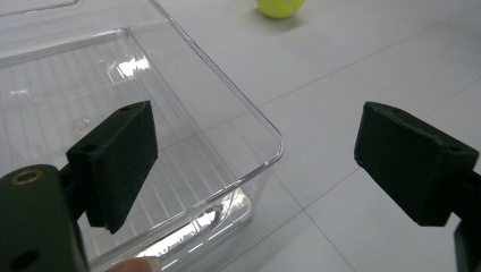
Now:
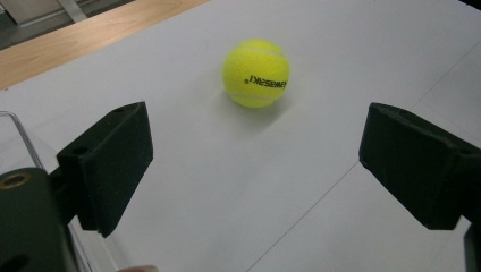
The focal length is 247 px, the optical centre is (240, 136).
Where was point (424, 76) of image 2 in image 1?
[423, 22]
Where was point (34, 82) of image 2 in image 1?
out of view
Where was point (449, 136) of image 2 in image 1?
on the gripper
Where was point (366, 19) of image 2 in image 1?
out of view
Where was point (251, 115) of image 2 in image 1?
[273, 24]
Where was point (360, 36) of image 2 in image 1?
out of view
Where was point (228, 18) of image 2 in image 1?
out of view
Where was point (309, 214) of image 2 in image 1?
[317, 81]
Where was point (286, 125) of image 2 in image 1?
[302, 33]
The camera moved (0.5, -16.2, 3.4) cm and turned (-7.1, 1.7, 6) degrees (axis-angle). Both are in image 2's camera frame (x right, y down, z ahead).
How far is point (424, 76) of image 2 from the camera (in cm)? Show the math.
In image 1: (423, 22)
Lens distortion: small
Corrected for the turn = (423, 22) rotated by (7.1, -1.7, -6) degrees = (410, -34)
Shift in y = -34 - 76 = -110 px
Pixels from centre = -34 - 136 = -170 px
Depth = (focal length * move down - pixels from centre * move ahead) / shift = (247 * (-16.2) - (-170) * 3.4) / (-110) = (-4001.4 - (-578)) / (-110) = -3423.4 / (-110) = 31.1 cm
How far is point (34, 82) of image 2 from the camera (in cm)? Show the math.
In image 1: out of view, so can't triangulate
Estimated depth ≈ 27.1 cm
